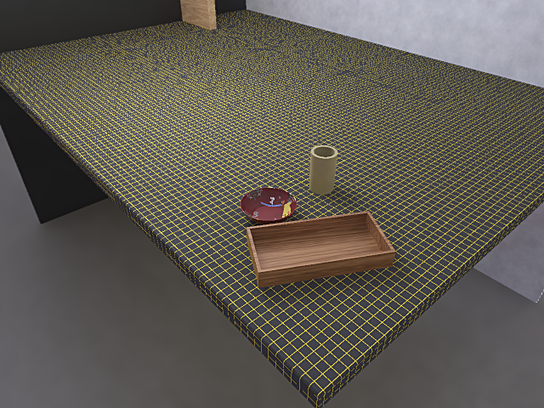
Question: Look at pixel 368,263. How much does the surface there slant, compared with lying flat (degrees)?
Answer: 90 deg

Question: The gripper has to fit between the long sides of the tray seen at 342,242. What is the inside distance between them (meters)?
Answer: 0.086 m

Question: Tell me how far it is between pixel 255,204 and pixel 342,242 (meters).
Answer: 0.160 m

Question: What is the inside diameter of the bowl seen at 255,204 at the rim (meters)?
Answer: 0.088 m

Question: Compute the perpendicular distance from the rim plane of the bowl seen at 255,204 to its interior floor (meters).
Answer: 0.023 m

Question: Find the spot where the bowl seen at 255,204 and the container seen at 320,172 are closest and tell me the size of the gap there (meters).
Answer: 0.059 m

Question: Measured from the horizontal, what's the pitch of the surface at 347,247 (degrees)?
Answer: 0 deg

